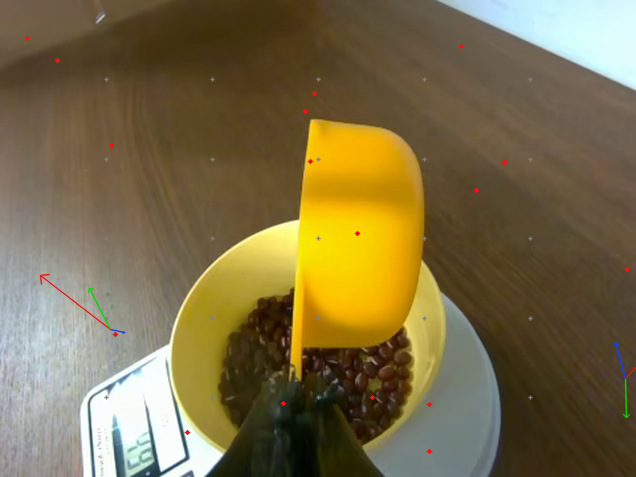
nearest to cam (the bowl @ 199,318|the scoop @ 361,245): scoop
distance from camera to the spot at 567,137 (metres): 0.349
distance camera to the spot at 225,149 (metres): 0.428
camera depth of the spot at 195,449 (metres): 0.217
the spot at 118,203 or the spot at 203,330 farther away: spot at 118,203
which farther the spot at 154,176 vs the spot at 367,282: spot at 154,176
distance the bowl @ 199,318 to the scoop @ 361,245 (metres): 0.135
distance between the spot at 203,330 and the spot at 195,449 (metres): 0.064
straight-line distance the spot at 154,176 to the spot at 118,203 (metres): 0.043
